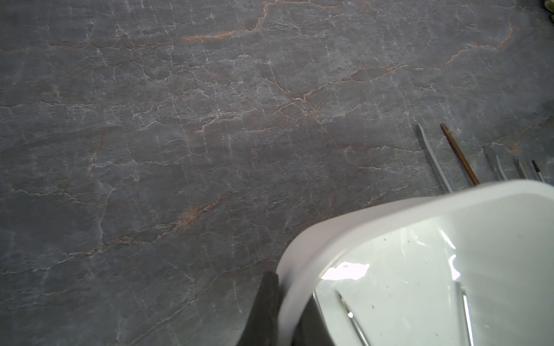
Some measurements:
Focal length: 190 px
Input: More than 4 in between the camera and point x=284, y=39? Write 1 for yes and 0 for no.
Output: 1
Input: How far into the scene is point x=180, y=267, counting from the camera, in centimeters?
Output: roughly 14.8 cm
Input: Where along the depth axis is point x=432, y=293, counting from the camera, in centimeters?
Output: roughly 16.1 cm
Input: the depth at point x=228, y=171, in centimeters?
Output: roughly 17.3 cm
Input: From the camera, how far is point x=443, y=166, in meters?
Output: roughly 0.216 m
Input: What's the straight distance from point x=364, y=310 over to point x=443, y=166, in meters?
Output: roughly 0.172 m
